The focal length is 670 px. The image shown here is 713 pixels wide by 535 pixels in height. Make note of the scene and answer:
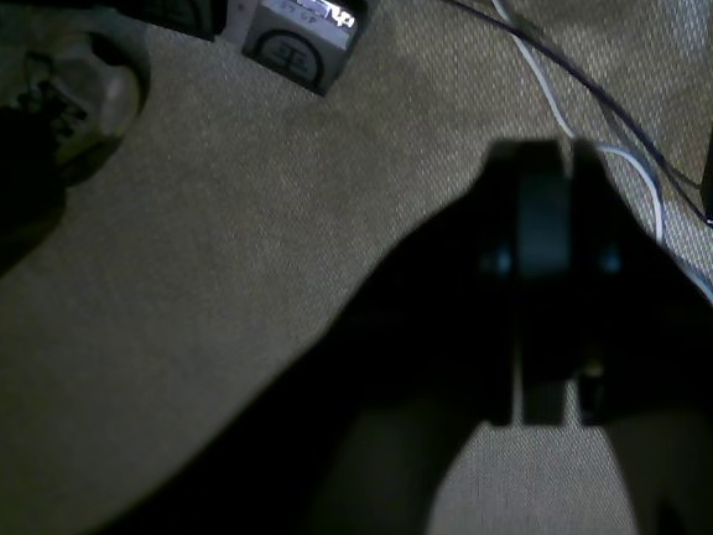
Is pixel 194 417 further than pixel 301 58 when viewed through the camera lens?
Yes

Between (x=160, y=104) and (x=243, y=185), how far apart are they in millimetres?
118

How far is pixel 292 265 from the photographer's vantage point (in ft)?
2.862

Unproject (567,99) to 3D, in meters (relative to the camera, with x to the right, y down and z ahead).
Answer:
(0.206, -0.166, 0.633)

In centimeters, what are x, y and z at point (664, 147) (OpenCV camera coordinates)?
(31.0, -12.1, 63.2)

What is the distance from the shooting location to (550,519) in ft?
3.225

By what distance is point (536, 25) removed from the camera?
1.989 feet

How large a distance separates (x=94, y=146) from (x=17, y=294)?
0.329 metres

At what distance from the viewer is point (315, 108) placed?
0.730m

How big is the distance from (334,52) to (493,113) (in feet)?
0.542

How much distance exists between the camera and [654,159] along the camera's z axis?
64.2 cm

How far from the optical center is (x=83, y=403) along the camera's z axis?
1.172 meters

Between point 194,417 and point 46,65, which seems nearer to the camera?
point 46,65

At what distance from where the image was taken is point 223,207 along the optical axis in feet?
2.784

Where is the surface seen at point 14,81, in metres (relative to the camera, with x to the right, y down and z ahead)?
(-0.333, -0.191, 0.775)

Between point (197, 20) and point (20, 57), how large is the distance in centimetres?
19.9

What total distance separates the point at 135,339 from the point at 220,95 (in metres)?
0.427

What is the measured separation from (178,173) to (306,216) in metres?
0.150

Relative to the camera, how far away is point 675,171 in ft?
2.105

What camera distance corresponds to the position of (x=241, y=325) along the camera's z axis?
0.964m
